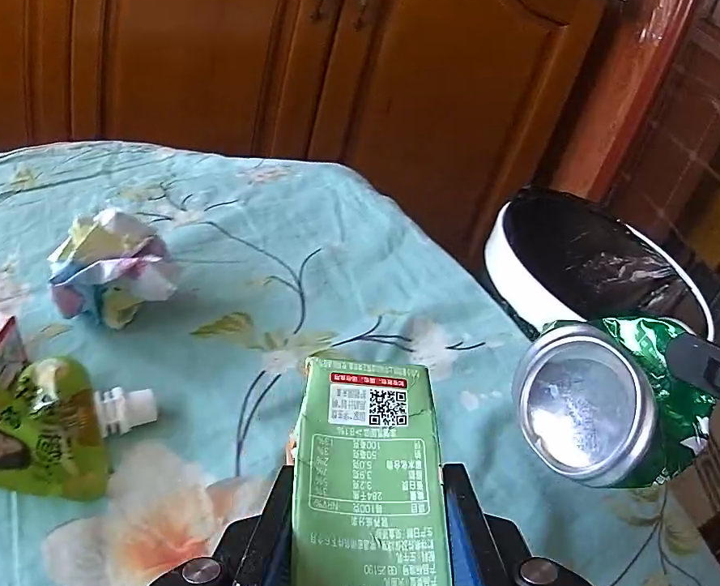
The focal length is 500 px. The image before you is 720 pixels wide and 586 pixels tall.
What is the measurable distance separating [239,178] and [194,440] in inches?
9.46

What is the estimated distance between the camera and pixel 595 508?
215mm

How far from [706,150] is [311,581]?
77.8 centimetres

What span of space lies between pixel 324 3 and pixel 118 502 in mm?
777

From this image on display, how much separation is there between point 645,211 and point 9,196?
2.842ft

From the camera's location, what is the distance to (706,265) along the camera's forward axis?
1048mm

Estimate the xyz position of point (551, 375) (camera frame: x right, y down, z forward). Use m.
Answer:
(0.061, 0.025, 0.149)

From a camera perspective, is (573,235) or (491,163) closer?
(573,235)

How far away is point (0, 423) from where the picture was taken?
0.505 ft

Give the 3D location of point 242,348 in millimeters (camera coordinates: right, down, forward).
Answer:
(-60, 27, 250)

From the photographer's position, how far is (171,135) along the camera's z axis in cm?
83.5

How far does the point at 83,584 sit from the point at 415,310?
0.750 feet

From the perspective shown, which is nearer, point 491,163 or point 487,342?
point 487,342

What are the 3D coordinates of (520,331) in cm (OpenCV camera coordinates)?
(10.4, 2.3, 31.4)

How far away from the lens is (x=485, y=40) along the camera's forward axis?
0.778 metres

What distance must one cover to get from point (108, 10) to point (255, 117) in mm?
335

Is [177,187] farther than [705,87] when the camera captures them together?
No

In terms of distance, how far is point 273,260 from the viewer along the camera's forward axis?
31.3 cm

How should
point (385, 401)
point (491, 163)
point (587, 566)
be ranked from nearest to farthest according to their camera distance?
point (385, 401) → point (587, 566) → point (491, 163)

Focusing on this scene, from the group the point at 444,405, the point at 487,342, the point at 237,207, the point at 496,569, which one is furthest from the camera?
the point at 237,207

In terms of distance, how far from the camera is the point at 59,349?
0.726 feet

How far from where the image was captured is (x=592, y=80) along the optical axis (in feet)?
2.851

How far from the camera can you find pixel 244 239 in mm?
323
